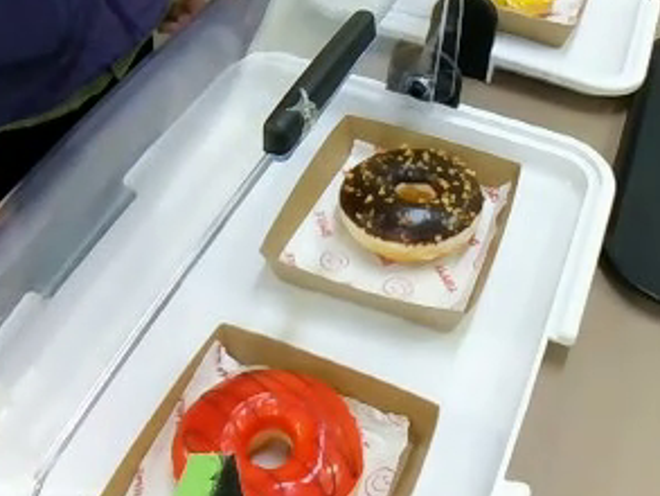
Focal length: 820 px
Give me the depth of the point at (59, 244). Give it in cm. 48.2
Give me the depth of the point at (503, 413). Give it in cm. 44.8
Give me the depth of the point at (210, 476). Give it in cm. 12.8
